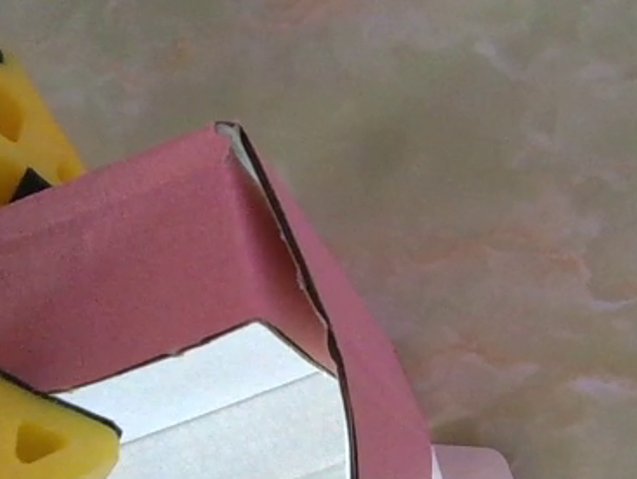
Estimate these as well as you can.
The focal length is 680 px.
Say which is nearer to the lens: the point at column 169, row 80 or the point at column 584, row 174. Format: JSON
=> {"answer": "point at column 584, row 174"}
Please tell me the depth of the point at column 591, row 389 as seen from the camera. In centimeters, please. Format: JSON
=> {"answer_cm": 18.2}
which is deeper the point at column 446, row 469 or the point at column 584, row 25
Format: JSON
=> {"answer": "point at column 584, row 25"}
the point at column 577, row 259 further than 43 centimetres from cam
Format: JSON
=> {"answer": false}
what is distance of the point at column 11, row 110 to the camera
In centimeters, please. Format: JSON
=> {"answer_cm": 10.5}
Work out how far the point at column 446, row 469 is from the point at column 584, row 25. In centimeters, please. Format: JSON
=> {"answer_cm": 14.3}
